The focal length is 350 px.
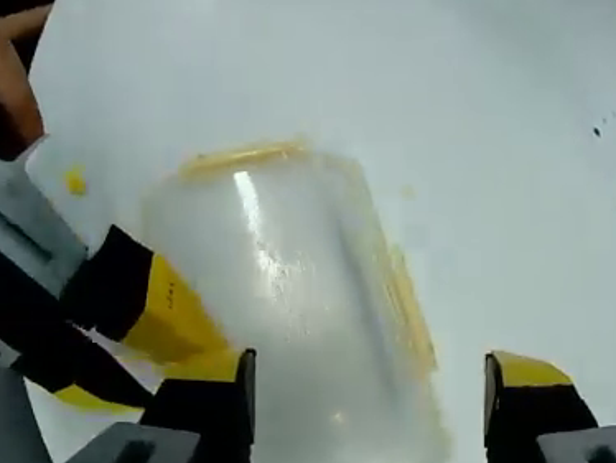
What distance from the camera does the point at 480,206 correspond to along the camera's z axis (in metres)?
0.238

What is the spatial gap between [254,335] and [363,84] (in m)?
0.209

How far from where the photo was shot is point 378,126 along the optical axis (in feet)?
0.837

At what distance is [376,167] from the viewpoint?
0.798 ft

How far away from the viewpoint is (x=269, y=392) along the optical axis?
193 mm

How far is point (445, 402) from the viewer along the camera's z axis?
0.194 metres

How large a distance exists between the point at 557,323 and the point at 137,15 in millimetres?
489

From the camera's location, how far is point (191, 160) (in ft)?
0.780

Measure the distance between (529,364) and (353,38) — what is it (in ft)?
0.981

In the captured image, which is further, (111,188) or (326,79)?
(326,79)

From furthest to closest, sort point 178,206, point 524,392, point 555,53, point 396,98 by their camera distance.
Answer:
point 555,53, point 396,98, point 178,206, point 524,392

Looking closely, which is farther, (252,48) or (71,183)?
(252,48)

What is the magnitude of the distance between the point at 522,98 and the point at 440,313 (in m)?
0.235

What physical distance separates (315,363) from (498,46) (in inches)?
14.25

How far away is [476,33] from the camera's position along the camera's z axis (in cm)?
30.6

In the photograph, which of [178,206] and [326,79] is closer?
[178,206]

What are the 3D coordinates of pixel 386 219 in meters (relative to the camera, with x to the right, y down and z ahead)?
(0.053, -0.008, 0.232)

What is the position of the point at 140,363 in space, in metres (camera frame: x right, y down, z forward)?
(-0.107, 0.083, 0.190)

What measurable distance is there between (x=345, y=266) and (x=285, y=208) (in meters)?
0.054

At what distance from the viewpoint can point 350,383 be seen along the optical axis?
0.647 ft

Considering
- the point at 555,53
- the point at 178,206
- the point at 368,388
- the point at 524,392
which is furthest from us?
the point at 555,53

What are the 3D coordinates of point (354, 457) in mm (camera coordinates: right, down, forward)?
(23, 140, 182)

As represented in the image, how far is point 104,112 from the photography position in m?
0.247
